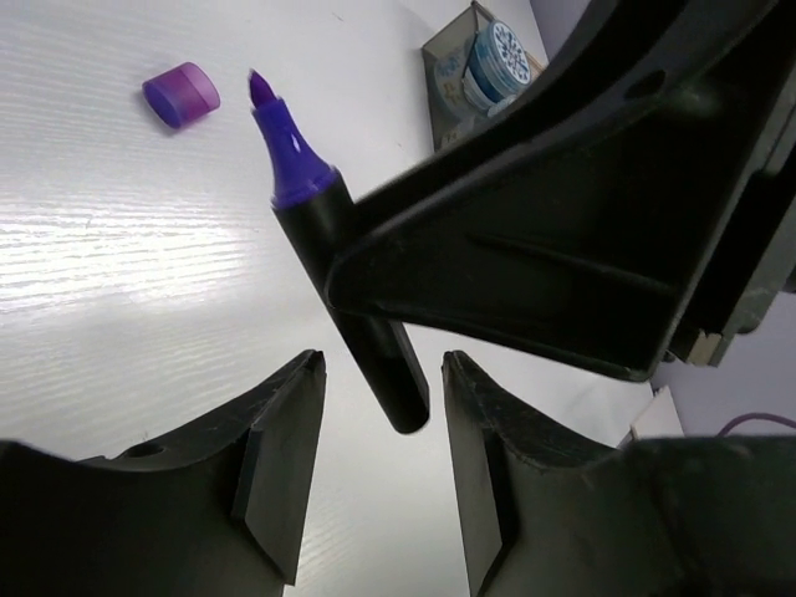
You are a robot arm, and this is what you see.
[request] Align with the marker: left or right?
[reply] left
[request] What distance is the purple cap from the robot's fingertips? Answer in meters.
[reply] 0.187 m
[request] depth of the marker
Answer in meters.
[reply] 0.104 m
